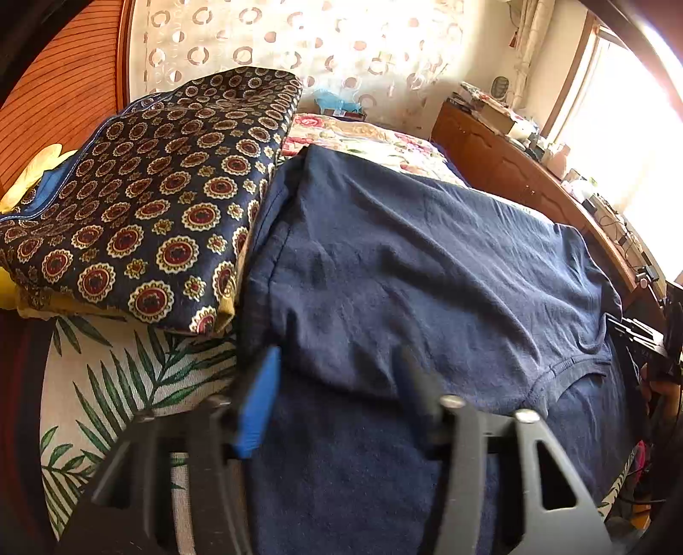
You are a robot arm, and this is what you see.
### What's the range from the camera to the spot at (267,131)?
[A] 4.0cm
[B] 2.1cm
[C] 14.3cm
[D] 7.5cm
C

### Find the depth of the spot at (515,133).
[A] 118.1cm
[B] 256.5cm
A

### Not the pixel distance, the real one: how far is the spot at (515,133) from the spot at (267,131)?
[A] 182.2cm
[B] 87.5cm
A

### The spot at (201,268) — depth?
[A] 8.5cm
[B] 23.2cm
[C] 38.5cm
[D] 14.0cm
A

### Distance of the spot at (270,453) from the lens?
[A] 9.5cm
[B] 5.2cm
A

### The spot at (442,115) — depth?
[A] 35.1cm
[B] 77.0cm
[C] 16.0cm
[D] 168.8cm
D

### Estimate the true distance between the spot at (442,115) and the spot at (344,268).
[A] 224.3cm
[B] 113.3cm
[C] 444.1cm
A

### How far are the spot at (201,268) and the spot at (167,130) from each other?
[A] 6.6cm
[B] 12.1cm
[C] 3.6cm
B

